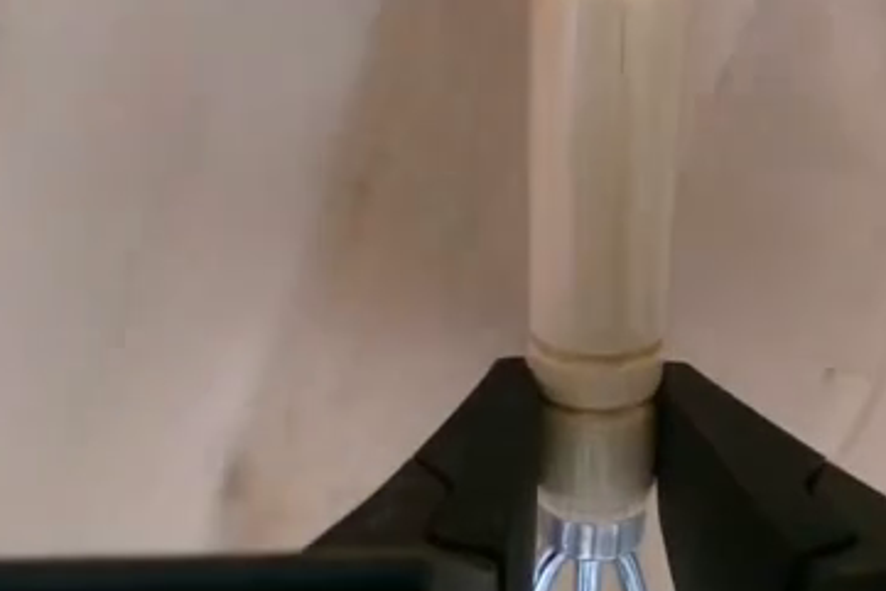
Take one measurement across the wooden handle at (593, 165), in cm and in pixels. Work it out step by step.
True span ≈ 1.6 cm
Opposite edges: (531, 165), (673, 167)
Apparent span = √((673 − 531)² + (167 − 165)²) = 142 px
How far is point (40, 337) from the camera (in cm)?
11.2
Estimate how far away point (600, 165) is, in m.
0.088
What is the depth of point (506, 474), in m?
0.073
